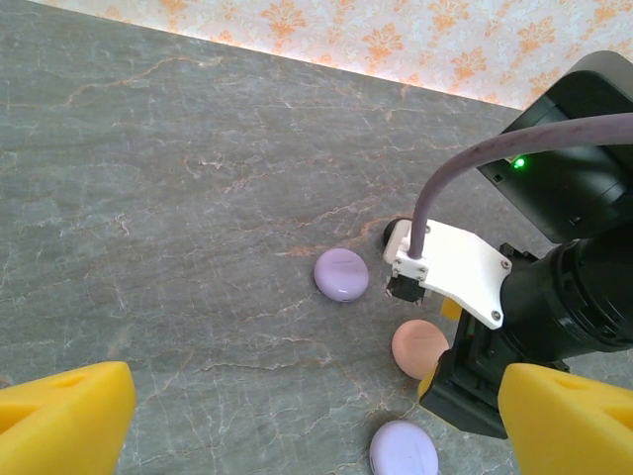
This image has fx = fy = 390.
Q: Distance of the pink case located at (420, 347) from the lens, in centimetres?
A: around 32.5 cm
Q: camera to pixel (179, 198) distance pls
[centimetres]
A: around 35.9 cm
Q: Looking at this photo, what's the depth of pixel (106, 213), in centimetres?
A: around 33.2 cm
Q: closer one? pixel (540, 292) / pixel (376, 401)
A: pixel (540, 292)
